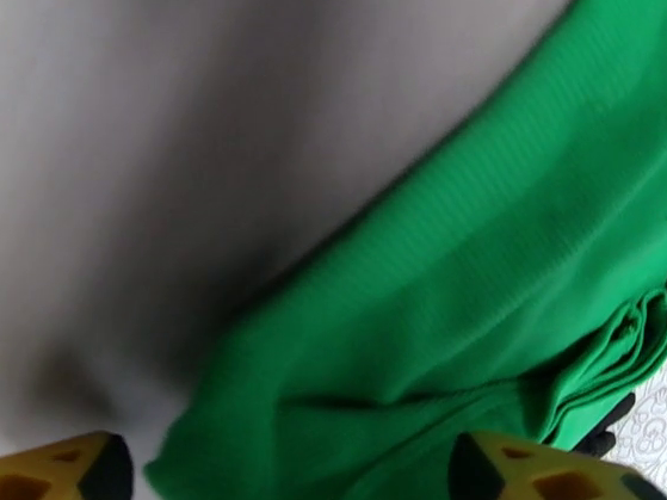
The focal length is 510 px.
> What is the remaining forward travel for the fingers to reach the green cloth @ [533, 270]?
Still 2.3 centimeters.
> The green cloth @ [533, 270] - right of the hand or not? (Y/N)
Y.
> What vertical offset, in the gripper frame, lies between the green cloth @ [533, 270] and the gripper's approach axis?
Estimate: 3.0 centimeters up.
